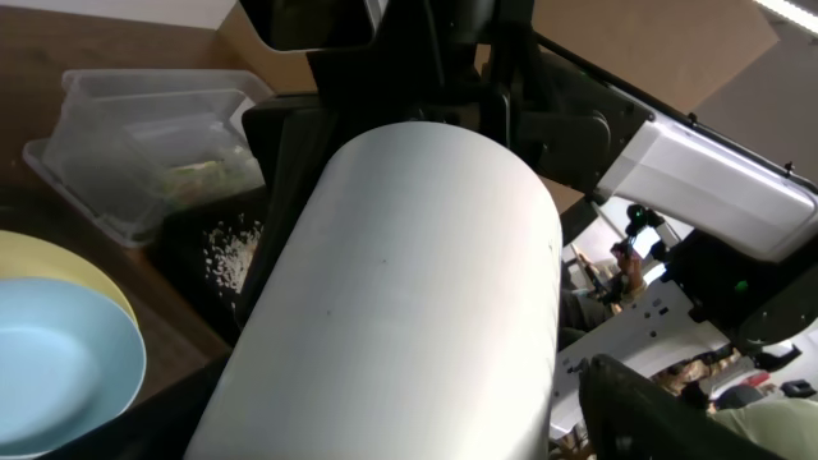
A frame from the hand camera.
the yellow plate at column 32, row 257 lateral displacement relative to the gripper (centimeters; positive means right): -30.2
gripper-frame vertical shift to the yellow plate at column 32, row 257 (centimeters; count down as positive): 9.1
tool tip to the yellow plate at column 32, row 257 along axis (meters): 0.212
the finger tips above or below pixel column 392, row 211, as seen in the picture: below
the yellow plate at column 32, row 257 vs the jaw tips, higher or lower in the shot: higher
